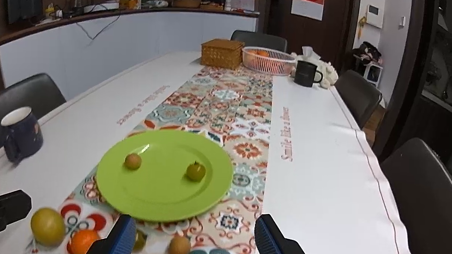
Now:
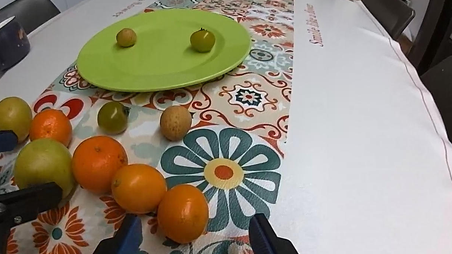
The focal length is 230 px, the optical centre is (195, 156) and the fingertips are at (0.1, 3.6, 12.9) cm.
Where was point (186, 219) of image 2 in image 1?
out of view
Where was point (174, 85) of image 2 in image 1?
[177, 217]
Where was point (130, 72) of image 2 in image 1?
[140, 198]
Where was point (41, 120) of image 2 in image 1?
[79, 239]
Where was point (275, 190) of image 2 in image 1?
out of view
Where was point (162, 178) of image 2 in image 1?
out of view
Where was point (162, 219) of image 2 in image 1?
out of view
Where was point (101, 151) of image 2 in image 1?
out of view
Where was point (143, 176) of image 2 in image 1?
out of view
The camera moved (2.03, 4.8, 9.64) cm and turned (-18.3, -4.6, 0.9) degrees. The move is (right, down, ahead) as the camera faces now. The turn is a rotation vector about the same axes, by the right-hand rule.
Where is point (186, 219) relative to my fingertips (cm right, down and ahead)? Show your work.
Same point in image 1: out of view, so can't triangulate
Depth ≈ 12.4 cm
Right of the camera = (x - centre x) * depth / focal length = (186 - 195) * 12.4 / 230 = -0.5 cm
Down from the camera = (y - centre y) * depth / focal length = (219 - 156) * 12.4 / 230 = 3.4 cm
From the fingertips = (right, down, depth) - fingertips = (-0.5, 3.4, 12.4) - (0.1, 3.6, 12.9) = (-0.6, -0.2, -0.5) cm
If I closed now, would that point be between the fingertips? yes
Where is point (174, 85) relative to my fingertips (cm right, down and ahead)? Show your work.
Same point in image 1: (177, 217)
Lens distortion: too large to triangulate
Depth ≈ 19.7 cm
Right of the camera ≈ -1.8 cm
Down from the camera ≈ -6.3 cm
From the fingertips = (right, down, depth) - fingertips = (-1.8, -6.3, 19.7) - (0.1, 3.6, 12.9) = (-1.9, -9.9, 6.8) cm
If I closed now, would that point be between the fingertips? no
